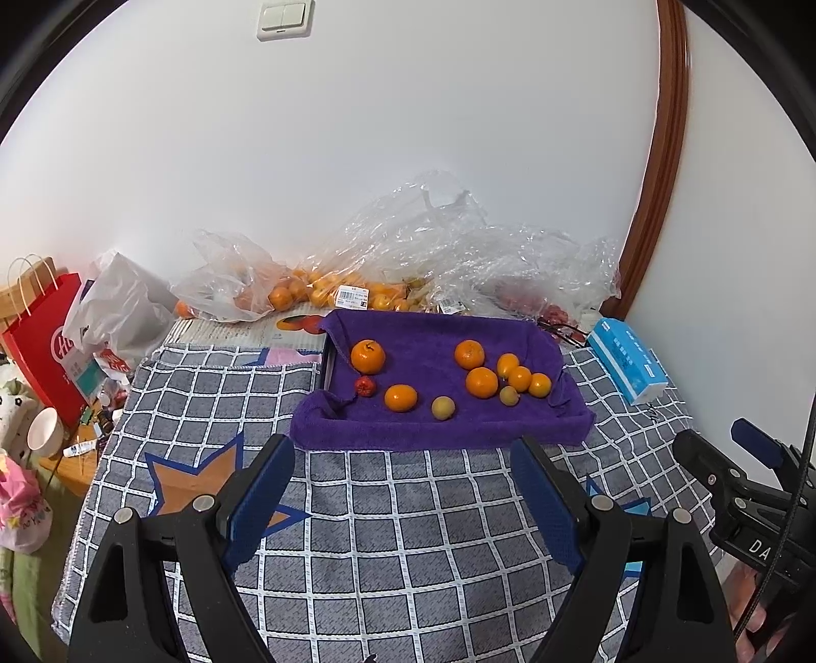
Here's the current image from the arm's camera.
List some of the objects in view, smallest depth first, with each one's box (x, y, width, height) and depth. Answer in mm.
- orange fruit: [384, 385, 34, 28], 345 mm
- brown round fruit: [431, 396, 24, 25], 347 mm
- clear plastic bag: [171, 230, 132, 92], 352 mm
- small red fruit: [354, 376, 23, 21], 360 mm
- orange fruit: [466, 367, 32, 32], 377 mm
- orange fruit: [350, 339, 36, 36], 380 mm
- orange fruit: [506, 366, 25, 27], 383 mm
- orange fruit: [528, 373, 24, 25], 385 mm
- blue tissue box: [588, 318, 80, 87], 388 mm
- orange fruit: [496, 353, 24, 26], 411 mm
- orange fruit: [454, 340, 31, 30], 412 mm
- purple towel: [290, 310, 304, 141], 451 mm
- orange fruit: [268, 286, 26, 26], 477 mm
- clear plastic bag: [295, 171, 325, 152], 495 mm
- orange fruit: [288, 278, 21, 24], 508 mm

